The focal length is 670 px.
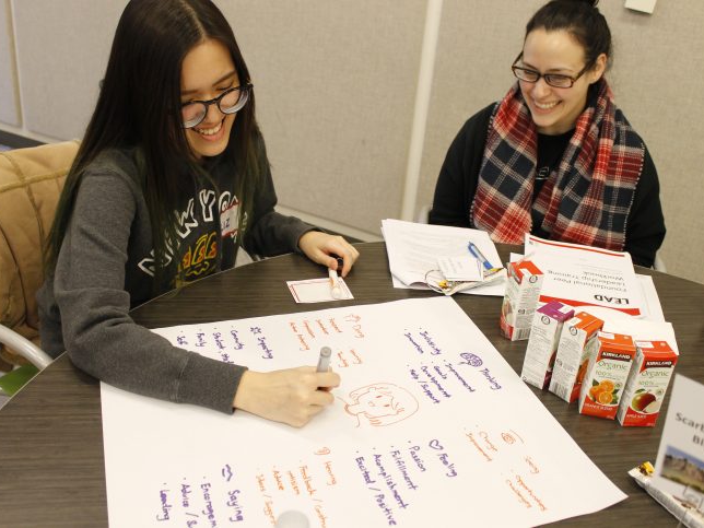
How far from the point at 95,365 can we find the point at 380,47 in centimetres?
202

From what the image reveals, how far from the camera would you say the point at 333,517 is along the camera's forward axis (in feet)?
2.37

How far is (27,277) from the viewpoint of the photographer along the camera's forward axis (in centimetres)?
125

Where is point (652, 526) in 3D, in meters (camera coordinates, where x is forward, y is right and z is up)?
(0.75, 0.34, -0.30)

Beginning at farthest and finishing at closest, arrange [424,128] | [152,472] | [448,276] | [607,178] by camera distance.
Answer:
[424,128], [607,178], [448,276], [152,472]

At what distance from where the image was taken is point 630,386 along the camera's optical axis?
0.89m

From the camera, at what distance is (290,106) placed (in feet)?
9.42

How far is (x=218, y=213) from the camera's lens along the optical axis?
132 centimetres

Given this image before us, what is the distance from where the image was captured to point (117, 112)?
1.11 meters

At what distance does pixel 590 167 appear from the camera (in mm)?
1663

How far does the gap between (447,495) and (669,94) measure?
6.33 ft

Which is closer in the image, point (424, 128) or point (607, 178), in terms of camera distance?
point (607, 178)

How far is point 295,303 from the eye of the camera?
113cm

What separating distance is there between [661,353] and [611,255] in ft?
1.76

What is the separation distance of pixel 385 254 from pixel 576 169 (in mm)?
630

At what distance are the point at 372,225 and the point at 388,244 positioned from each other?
5.27 ft

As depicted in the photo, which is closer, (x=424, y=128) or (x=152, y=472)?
(x=152, y=472)

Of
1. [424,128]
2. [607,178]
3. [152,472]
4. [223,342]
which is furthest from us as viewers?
[424,128]

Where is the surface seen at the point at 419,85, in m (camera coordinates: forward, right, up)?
(2.61, 0.26, 0.70)

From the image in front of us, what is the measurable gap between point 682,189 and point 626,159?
86 centimetres

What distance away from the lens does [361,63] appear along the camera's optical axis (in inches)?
104

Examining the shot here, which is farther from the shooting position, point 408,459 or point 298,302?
point 298,302

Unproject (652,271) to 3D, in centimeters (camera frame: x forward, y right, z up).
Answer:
(139, 62, -2)
